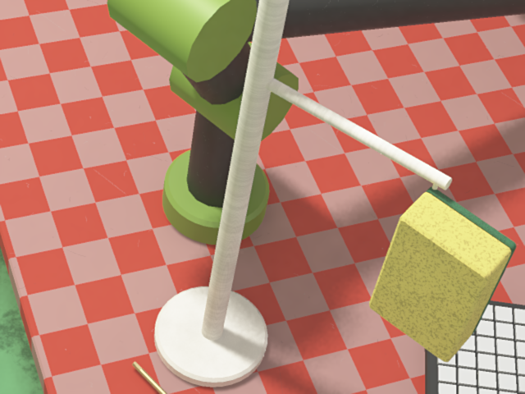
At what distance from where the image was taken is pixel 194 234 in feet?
4.163

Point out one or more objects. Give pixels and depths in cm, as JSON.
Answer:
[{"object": "sponge", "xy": [440, 273], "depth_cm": 88.0}]

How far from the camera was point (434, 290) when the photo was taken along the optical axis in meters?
0.895

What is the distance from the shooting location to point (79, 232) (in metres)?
1.268

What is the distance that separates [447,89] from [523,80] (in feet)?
0.311

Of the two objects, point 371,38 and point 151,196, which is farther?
point 371,38

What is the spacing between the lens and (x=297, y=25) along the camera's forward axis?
1.064m

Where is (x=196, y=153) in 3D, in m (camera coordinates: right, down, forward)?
(-0.062, -0.041, 1.226)

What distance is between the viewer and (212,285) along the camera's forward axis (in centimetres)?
113.4

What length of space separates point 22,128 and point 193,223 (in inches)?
8.68

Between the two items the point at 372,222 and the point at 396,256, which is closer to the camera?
the point at 396,256

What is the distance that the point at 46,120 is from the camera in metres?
1.352

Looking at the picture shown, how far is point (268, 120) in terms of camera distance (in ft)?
3.844

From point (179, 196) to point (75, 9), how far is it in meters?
0.312

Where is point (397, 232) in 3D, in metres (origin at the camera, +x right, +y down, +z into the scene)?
(0.092, 0.024, 0.884)

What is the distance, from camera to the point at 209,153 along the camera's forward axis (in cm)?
121.0

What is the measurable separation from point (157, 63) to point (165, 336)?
361 mm

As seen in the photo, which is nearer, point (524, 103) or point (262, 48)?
point (262, 48)
